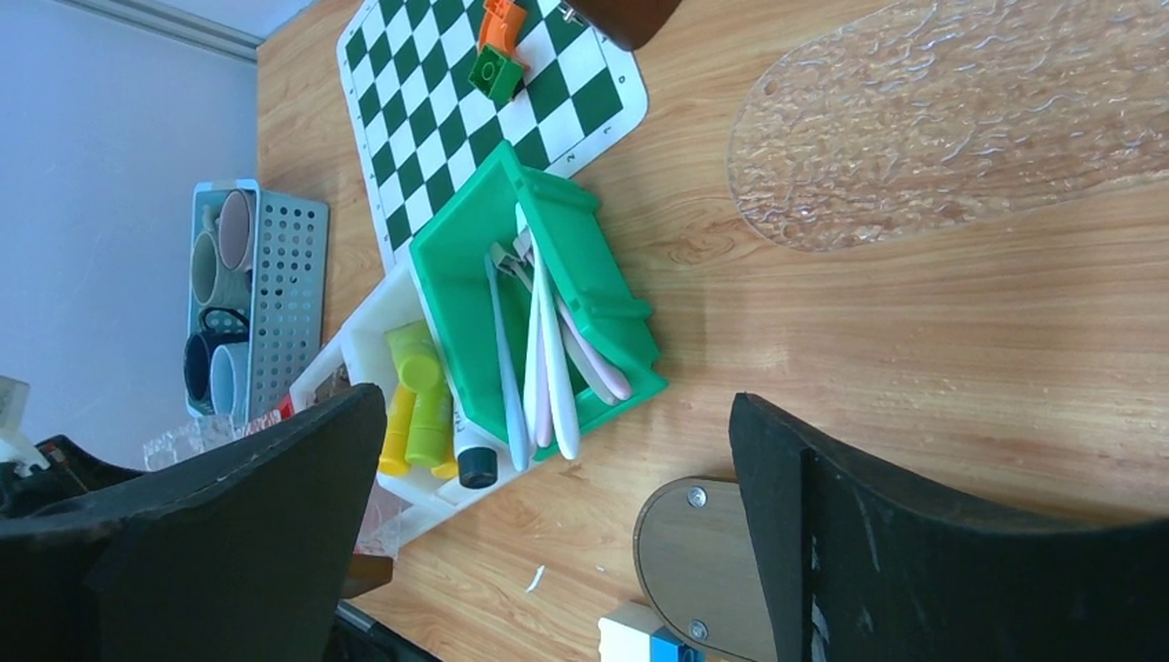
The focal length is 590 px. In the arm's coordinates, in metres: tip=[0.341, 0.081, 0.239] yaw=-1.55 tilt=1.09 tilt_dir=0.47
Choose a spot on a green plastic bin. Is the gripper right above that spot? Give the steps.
Green plastic bin: at (473, 224)
Spot straight below the gripper: (834, 374)
Gap right in the picture ≈ -0.231 m
Gap up in the picture ≈ 0.108 m
Picture right, in the arm's axes = (cos(yaw), sin(yaw)) = (cos(-1.55), sin(-1.55)) = (0.021, -1.000)
Picture up, in the arm's axes = (-sin(yaw), cos(yaw)) = (1.000, 0.021)
Move = gap right * picture right + gap up * picture up = -0.231 * (0.021, -1.000) + 0.108 * (1.000, 0.021) = (0.103, 0.233) m
Target = tip + move = (0.341, 0.081) + (0.103, 0.233) = (0.444, 0.314) m
Length of the move = sqrt(0.103^2 + 0.233^2) = 0.255 m
Lined up (within 0.02 m)? 0.255 >= 0.02, so no
